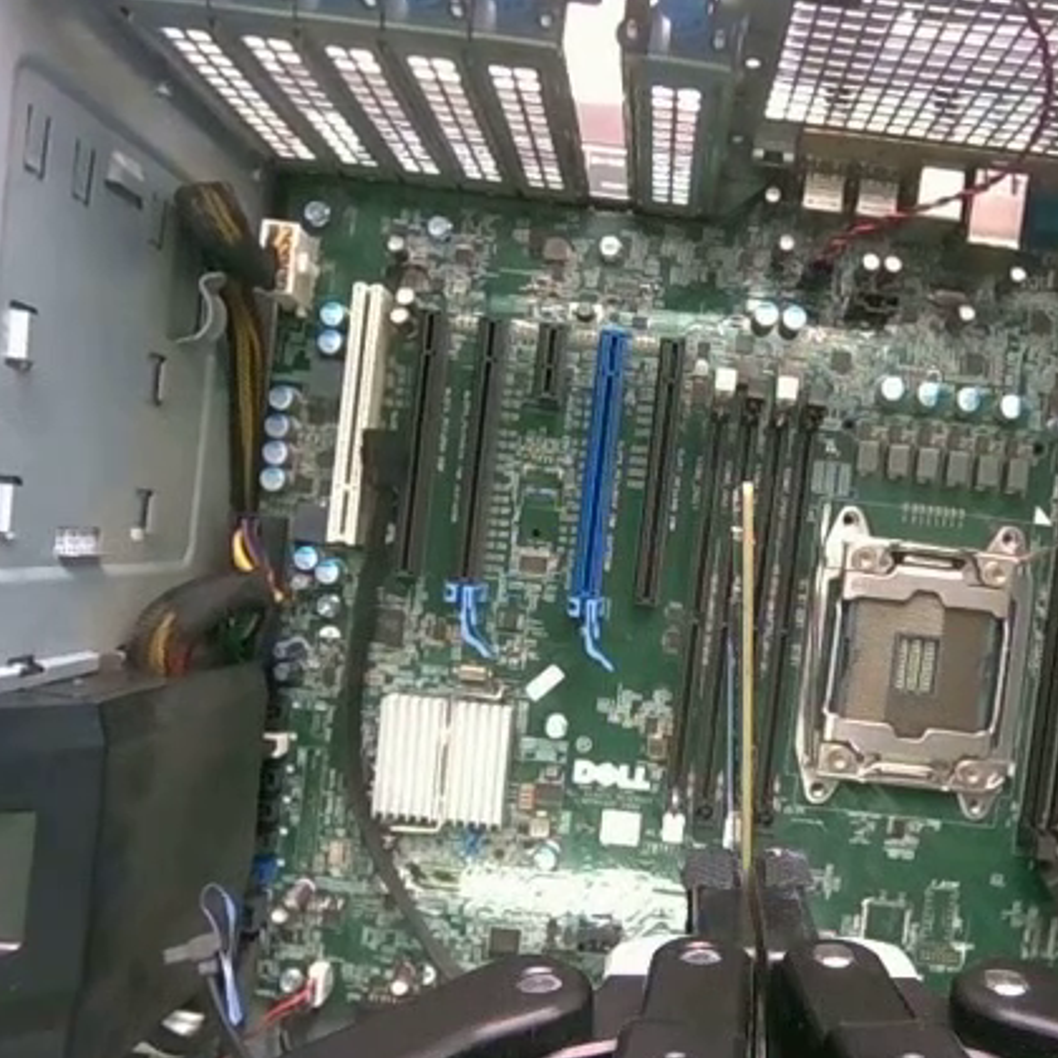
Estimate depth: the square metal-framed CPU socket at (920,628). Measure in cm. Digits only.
34.2

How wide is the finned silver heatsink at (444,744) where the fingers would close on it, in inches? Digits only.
1.7

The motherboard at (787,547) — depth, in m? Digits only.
0.340

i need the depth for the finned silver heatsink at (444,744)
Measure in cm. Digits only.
33.6

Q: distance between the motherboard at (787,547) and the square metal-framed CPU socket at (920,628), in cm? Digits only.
5.4

